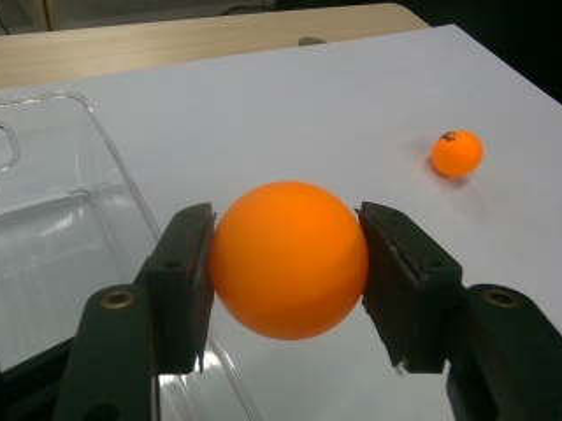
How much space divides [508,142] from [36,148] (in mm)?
440

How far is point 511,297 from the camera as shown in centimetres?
7.0

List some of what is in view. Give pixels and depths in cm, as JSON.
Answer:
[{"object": "loose orange ball", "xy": [459, 153], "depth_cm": 33.1}]

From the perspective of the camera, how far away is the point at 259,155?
0.994 feet

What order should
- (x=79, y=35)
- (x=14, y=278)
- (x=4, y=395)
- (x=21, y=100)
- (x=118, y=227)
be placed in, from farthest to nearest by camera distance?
(x=79, y=35), (x=118, y=227), (x=14, y=278), (x=21, y=100), (x=4, y=395)

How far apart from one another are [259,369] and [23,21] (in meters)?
1.604

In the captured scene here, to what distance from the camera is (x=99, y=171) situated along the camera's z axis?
0.816ft

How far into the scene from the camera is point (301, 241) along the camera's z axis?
0.075m

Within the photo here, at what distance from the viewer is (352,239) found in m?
0.084

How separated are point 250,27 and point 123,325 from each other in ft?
1.516

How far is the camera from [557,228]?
0.359 m

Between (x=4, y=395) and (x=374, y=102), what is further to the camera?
(x=374, y=102)

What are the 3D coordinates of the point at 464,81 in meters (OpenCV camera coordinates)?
(0.221, -0.157, 0.480)

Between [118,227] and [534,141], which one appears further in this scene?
[534,141]

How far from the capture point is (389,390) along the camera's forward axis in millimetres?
223

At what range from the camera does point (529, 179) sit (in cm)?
39.4

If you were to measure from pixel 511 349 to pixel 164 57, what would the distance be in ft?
1.292

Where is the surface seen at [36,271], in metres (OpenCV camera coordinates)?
(-0.136, 0.034, 0.200)
